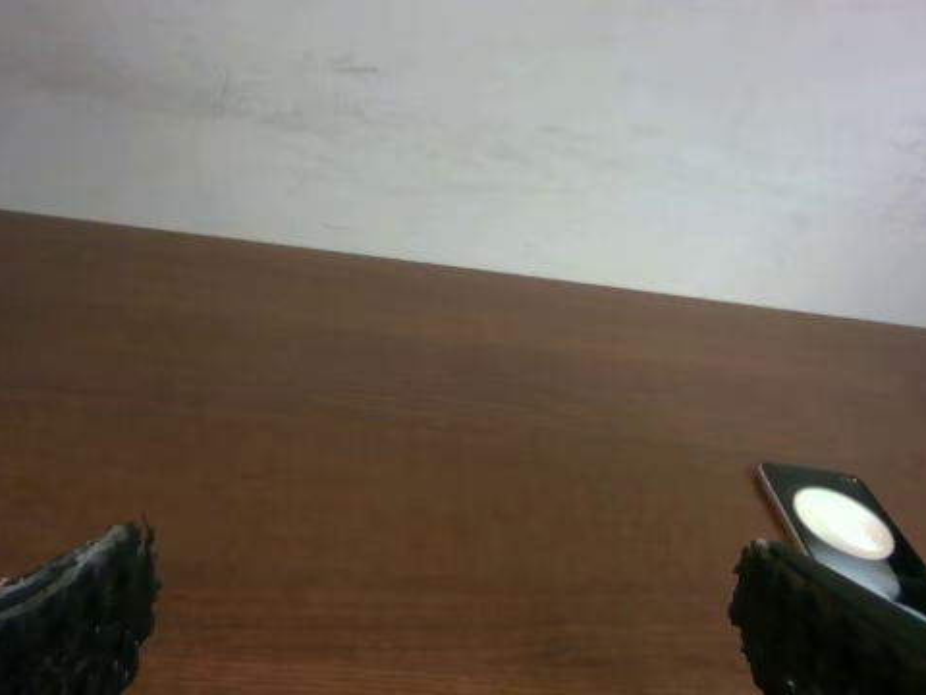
From the end effector fingertips to the phone it is 366 mm.
